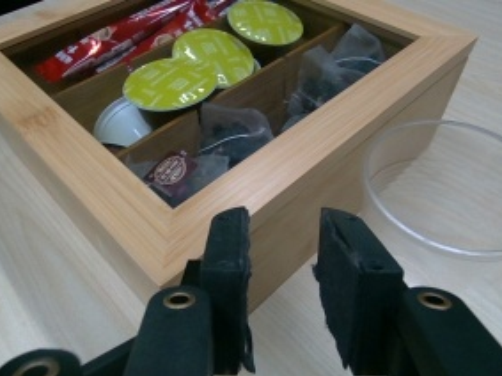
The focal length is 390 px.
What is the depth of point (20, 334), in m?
0.211
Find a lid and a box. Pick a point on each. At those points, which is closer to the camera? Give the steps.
Lid: pixel (261, 20), depth: about 26.6 cm
Box: pixel (298, 176), depth: about 15.9 cm
Comparison: 15.9 < 26.6
Answer: box
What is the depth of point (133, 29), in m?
0.261
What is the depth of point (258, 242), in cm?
16.6
